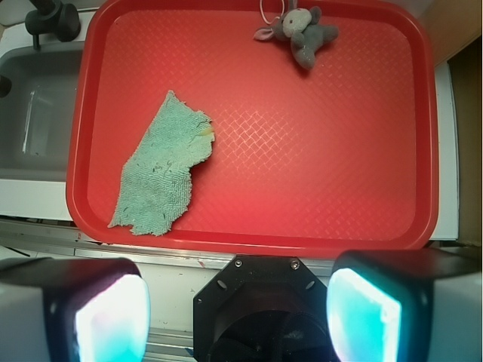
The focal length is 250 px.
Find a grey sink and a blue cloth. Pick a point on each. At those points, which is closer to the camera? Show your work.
Grey sink: pixel (34, 121), depth ≈ 29.6 cm
Blue cloth: pixel (162, 170), depth ≈ 24.1 cm
Compare the depths: 24.1 < 29.6
Answer: blue cloth
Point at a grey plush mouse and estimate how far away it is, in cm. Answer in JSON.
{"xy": [302, 32], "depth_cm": 26.3}
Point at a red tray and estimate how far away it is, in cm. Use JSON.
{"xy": [316, 188], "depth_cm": 27.3}
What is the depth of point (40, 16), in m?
0.261
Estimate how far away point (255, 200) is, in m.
0.274
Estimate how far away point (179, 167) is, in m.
0.236
